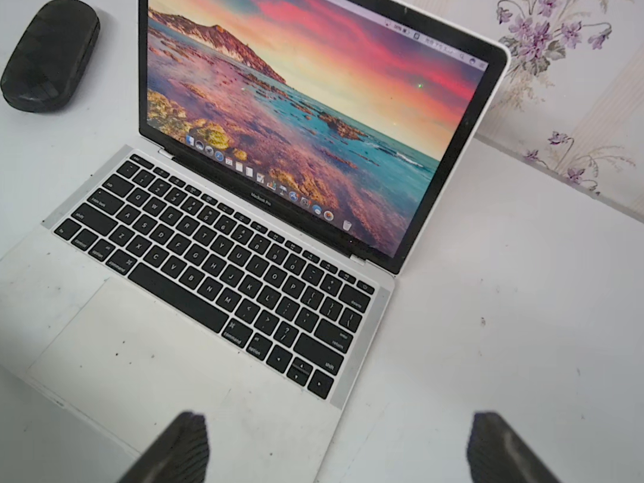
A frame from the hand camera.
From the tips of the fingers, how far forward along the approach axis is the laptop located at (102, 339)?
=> Roughly 17.6 cm.
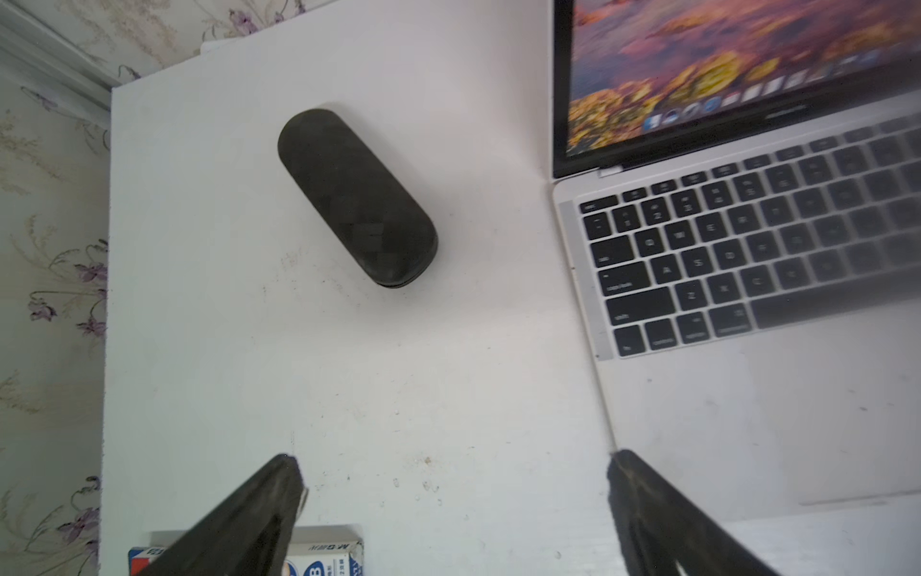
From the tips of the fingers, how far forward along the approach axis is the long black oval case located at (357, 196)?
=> Roughly 17.1 cm.
